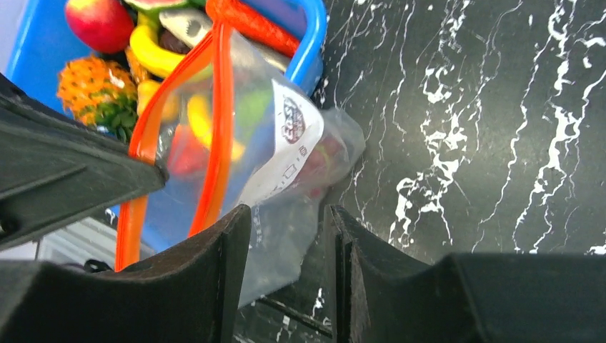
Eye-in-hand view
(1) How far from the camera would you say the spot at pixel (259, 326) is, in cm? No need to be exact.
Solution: I'd estimate 44 cm.
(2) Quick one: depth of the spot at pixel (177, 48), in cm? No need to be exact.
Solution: That's 40 cm.
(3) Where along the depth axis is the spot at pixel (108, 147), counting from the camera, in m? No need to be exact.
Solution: 0.15 m from the camera.
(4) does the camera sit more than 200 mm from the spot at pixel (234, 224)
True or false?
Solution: false
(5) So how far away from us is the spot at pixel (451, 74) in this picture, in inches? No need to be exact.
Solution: About 14 in from the camera.
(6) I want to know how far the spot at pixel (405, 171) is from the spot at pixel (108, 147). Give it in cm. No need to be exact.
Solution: The distance is about 31 cm.
